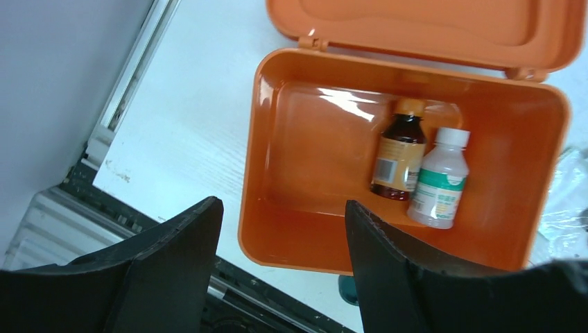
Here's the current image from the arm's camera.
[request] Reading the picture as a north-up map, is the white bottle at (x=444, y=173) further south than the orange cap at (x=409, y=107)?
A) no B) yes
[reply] B) yes
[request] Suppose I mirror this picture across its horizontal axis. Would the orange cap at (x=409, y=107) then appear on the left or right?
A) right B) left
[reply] A) right
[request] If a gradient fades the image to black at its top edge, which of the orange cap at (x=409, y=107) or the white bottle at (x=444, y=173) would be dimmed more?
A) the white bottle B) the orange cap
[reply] B) the orange cap
